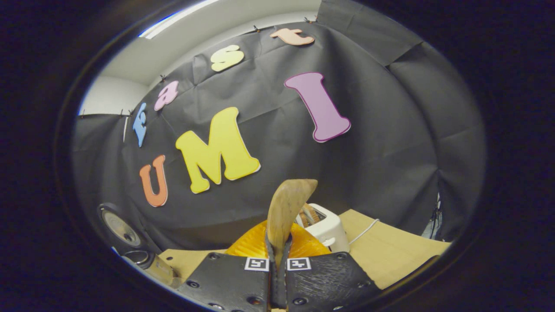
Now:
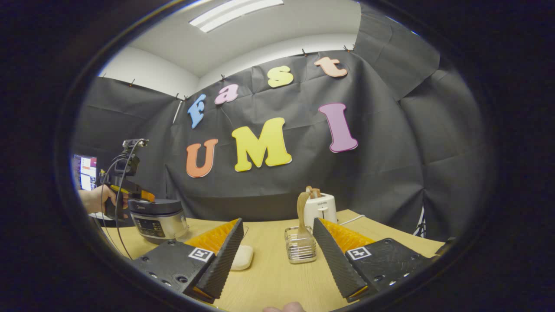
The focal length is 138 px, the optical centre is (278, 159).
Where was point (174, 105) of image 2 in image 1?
[121, 124]
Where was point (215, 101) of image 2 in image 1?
[155, 107]
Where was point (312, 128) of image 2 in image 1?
[280, 112]
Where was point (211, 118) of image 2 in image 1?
[154, 130]
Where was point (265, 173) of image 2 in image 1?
[230, 191]
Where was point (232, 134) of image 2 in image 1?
[176, 145]
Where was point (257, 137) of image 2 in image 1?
[206, 142]
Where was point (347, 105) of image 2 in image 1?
[324, 74]
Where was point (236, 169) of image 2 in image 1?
[193, 190]
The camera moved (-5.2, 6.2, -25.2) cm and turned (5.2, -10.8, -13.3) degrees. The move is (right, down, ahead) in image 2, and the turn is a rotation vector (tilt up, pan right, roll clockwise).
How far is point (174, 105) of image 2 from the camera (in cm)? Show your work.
Same point in image 1: (121, 124)
Lens distortion: too large to triangulate
Depth by eye ≈ 110.5 cm
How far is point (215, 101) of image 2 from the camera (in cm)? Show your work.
Same point in image 1: (155, 107)
Lens distortion: too large to triangulate
Depth by eye ≈ 102.6 cm
